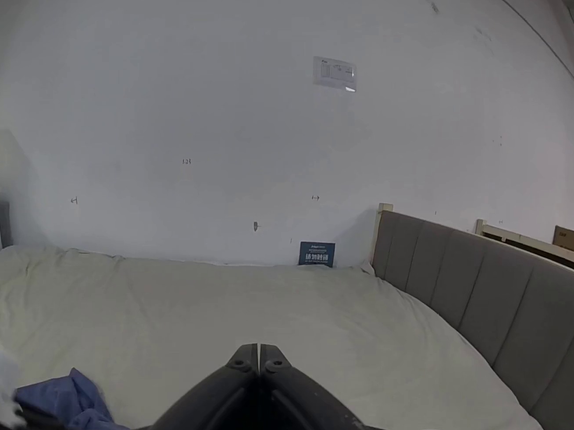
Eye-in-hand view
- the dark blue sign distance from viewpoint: 48 inches
